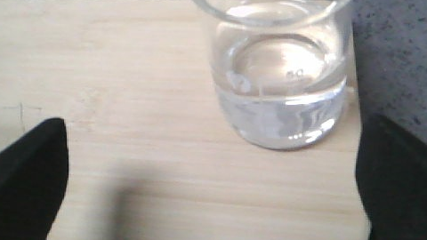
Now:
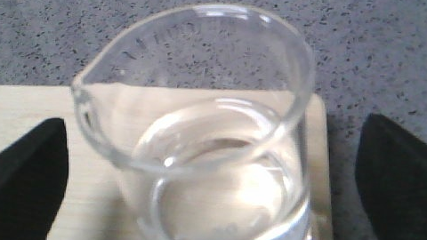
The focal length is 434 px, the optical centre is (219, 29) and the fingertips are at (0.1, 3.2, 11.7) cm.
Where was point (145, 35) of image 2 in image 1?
out of view
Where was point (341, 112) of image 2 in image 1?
[360, 20]
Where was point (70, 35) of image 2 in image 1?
out of view
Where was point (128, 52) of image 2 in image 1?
out of view
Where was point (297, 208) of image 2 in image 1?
[335, 78]
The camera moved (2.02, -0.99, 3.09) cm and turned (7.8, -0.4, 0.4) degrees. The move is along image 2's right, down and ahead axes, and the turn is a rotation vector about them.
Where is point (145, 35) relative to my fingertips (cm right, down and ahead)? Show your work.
Same point in image 1: out of view, so can't triangulate
Estimated depth: about 11.4 cm
Right of the camera = (x - centre x) * depth / focal length = (145 - 219) * 11.4 / 434 = -1.9 cm
Down from the camera = (y - centre y) * depth / focal length = (35 - 29) * 11.4 / 434 = 0.2 cm
Offset = (right, down, depth) - fingertips = (-1.9, 0.2, 11.4) - (0.1, 3.2, 11.7) = (-2.0, -3.0, -0.3) cm
Would closing now pinch that exact spot? no
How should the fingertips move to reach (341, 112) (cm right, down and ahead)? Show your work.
Same point in image 1: (360, 20)
Lens distortion: small
Without the rotation = (360, 20) rotated by (-7.8, 0.4, -0.4) degrees = (364, 78)
Disparity in y = 78 - 112 = -34 px
Pixels from centre = 78 - 29 = 49 px
Depth = (focal length * move down - pixels from centre * move ahead) / disparity = (434 * (-0.99) - 49 * 3.09) / (-34) = (-429.66 - 151.41) / (-34) = -581.07 / (-34) = 17.1 cm
Right of the camera = (x - centre x) * depth / focal length = (341 - 219) * 17.1 / 434 = 4.8 cm
Down from the camera = (y - centre y) * depth / focal length = (112 - 29) * 17.1 / 434 = 3.3 cm
Offset = (right, down, depth) - fingertips = (4.8, 3.3, 17.1) - (0.1, 3.2, 11.7) = (4.7, 0.1, 5.4) cm
Would closing now pinch that exact spot? no
